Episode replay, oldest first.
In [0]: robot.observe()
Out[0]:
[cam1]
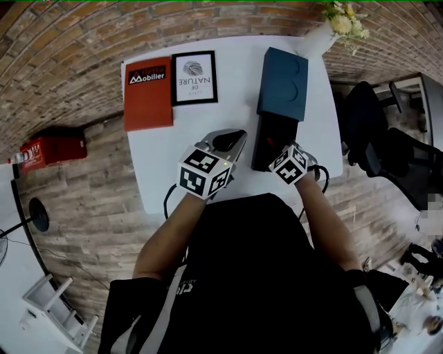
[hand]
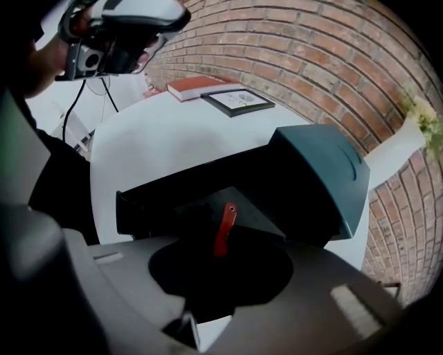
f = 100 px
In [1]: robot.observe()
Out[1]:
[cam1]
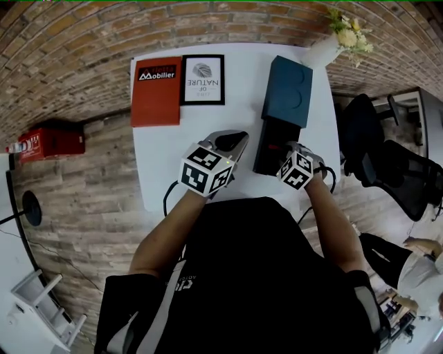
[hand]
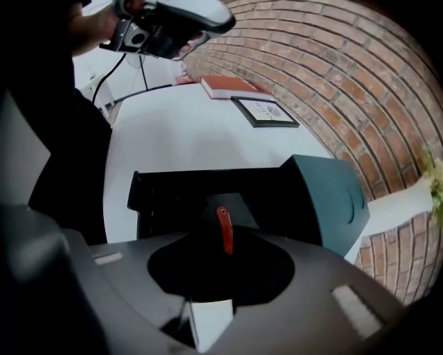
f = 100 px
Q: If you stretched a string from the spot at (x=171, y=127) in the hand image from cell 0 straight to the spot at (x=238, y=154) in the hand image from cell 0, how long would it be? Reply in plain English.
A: distance from the spot at (x=171, y=127) in the hand image from cell 0 to the spot at (x=238, y=154) in the hand image from cell 0 is roughly 7.2 inches
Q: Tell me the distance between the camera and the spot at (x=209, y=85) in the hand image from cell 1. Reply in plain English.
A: The camera is separated from the spot at (x=209, y=85) in the hand image from cell 1 by 11.1 inches.
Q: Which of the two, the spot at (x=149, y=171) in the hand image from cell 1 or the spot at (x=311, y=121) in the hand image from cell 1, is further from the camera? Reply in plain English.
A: When the spot at (x=149, y=171) in the hand image from cell 1 and the spot at (x=311, y=121) in the hand image from cell 1 are compared by camera distance, the farther is the spot at (x=311, y=121) in the hand image from cell 1.
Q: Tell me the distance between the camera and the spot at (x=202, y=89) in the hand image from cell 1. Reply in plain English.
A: Relative to the camera, the spot at (x=202, y=89) in the hand image from cell 1 sits at a depth of 12.7 inches.
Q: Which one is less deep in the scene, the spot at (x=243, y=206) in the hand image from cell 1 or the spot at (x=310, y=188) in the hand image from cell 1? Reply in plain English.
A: In the depth comparison of the spot at (x=243, y=206) in the hand image from cell 1 and the spot at (x=310, y=188) in the hand image from cell 1, the closer one is the spot at (x=310, y=188) in the hand image from cell 1.
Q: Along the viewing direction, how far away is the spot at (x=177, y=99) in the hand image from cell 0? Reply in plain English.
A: In camera coordinates, the spot at (x=177, y=99) in the hand image from cell 0 has a depth of 11.2 inches.
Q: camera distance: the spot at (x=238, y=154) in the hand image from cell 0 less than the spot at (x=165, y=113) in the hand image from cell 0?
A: Yep.
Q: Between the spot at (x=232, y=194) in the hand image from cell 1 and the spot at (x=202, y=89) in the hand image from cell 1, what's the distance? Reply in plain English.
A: The straight-line distance between the spot at (x=232, y=194) in the hand image from cell 1 and the spot at (x=202, y=89) in the hand image from cell 1 is 15.5 inches.
